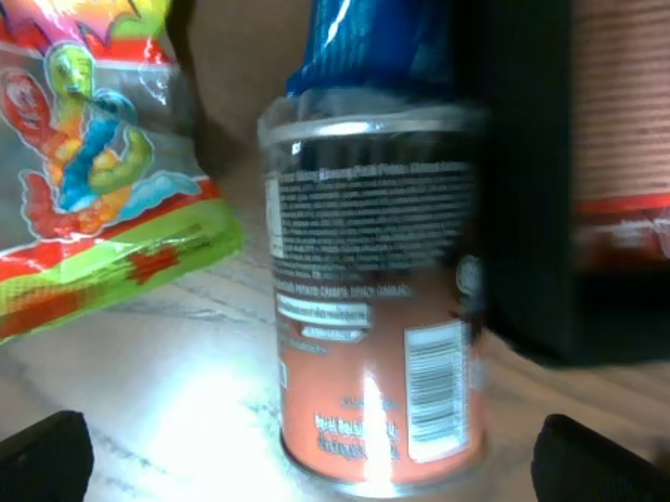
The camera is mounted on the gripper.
Pulling the gummy bag @ 42,207 to centre it in the picture: is the leading edge its right or left side? Answer in JSON.

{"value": "right"}

Pushing the gummy bag @ 42,207 from its right side in the image, would it travel toward the middle or the edge of the photo? Answer in JSON.

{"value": "the edge"}

